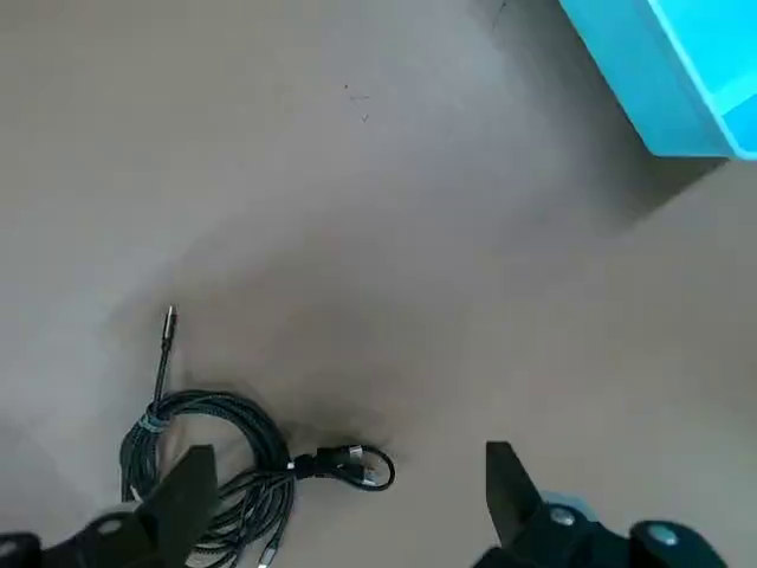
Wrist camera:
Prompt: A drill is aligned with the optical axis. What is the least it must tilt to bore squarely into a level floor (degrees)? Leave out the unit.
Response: 10

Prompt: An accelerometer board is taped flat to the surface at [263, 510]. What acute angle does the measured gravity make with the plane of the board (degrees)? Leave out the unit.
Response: 70

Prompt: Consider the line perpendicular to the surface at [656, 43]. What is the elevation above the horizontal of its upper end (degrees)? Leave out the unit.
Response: 5

